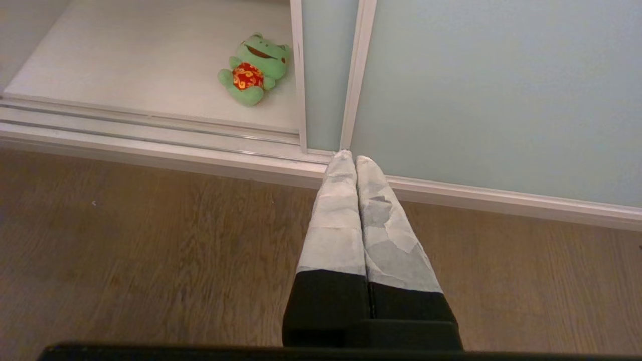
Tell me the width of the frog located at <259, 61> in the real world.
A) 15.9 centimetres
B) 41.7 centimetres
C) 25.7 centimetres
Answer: A)
